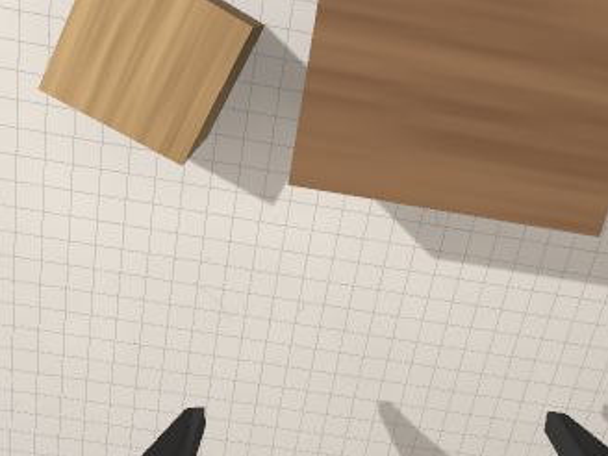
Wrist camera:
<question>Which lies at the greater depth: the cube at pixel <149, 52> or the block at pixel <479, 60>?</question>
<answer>The cube</answer>
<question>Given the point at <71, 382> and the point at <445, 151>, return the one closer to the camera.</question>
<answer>The point at <445, 151></answer>
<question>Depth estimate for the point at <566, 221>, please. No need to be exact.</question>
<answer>About 6 in</answer>
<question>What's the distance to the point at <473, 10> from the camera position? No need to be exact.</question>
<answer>About 5 in</answer>
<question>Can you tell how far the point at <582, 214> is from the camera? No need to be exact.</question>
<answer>About 6 in</answer>
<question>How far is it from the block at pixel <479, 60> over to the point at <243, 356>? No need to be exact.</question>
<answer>About 6 in</answer>
